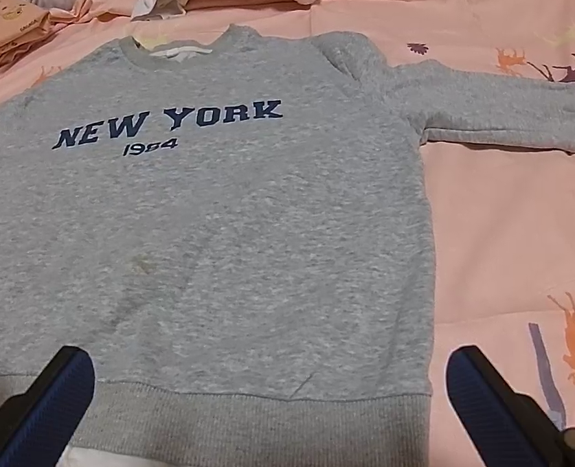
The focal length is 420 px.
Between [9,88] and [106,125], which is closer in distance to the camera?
[106,125]

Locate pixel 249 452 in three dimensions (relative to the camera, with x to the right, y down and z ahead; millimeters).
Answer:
(-17, 103, 178)

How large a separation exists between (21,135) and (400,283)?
401 mm

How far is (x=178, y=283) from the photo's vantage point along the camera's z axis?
248 mm

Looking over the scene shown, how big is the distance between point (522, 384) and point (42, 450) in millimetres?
234

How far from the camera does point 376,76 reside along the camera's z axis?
1.265 feet

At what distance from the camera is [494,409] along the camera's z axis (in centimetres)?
8.0

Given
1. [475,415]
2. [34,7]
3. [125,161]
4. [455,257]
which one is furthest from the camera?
[34,7]

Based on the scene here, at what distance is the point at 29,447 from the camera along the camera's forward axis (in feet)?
0.21

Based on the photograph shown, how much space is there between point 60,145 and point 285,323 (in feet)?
0.93

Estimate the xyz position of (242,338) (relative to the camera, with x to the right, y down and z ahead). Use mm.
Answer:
(-24, 58, 227)

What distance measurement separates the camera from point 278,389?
0.20m

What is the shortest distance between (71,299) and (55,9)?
1.980 feet

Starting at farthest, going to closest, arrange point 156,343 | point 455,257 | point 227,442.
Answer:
point 455,257, point 156,343, point 227,442

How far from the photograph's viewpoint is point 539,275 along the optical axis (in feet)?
0.82

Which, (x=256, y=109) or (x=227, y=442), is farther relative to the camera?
(x=256, y=109)

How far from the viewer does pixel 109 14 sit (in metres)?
0.58

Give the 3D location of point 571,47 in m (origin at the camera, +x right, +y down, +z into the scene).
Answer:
(0.403, -0.261, 0.452)

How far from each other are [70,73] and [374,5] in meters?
0.43

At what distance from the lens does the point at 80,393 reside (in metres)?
0.09

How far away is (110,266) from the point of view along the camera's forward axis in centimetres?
25.3

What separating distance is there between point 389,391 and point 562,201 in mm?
229

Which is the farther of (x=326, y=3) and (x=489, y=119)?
(x=326, y=3)
